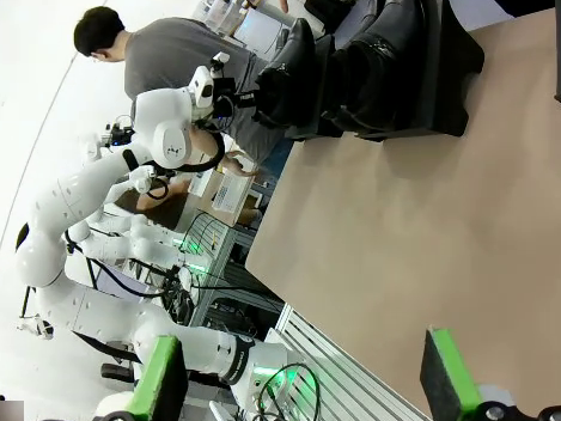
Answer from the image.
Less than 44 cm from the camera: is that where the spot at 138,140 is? Nope
